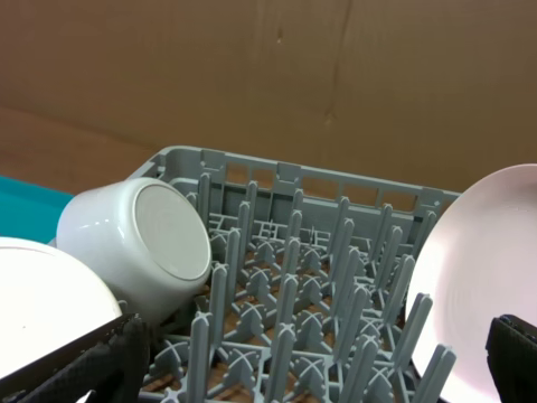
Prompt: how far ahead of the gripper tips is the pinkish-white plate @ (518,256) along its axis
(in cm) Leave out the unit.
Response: 16.9

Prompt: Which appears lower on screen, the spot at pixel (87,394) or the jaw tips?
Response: the spot at pixel (87,394)

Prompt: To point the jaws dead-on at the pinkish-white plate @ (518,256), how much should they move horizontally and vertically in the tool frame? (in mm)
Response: 157 to the right / 88 down

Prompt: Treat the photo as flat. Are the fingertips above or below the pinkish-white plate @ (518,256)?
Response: below

